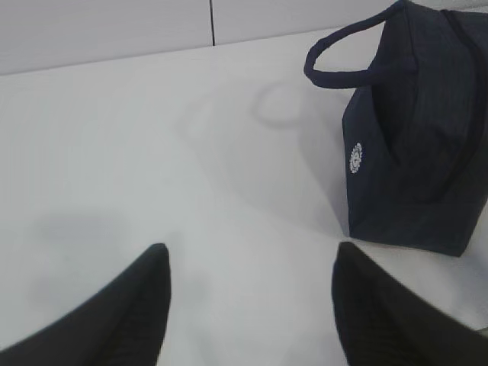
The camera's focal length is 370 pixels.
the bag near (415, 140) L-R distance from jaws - 4.6 inches to the right
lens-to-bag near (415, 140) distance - 10.3 inches
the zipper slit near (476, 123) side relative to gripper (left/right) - right
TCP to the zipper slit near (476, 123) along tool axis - 5.4 inches
